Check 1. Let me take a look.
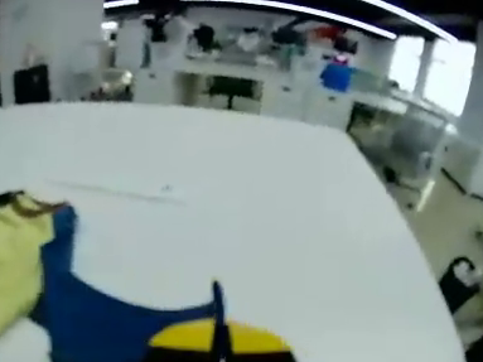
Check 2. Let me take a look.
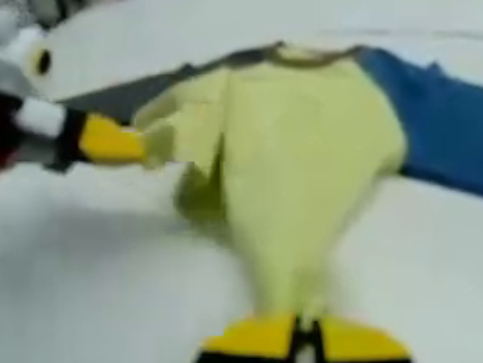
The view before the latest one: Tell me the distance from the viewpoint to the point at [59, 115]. Maybe 2.7 feet.
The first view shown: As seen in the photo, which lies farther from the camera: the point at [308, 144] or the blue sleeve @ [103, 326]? The point at [308, 144] sits farther back.
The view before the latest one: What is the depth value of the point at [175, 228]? The depth is 1.2 feet.
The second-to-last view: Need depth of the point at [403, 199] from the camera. The point at [403, 199] sits about 7.5 feet away.
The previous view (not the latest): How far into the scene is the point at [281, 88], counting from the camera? 7.0 feet.
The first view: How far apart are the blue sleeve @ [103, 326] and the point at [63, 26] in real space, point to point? Looks like 10.0 feet.
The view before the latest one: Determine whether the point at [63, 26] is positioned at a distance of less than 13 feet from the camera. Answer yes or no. Yes
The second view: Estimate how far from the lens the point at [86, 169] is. Roughly 1.3 feet.
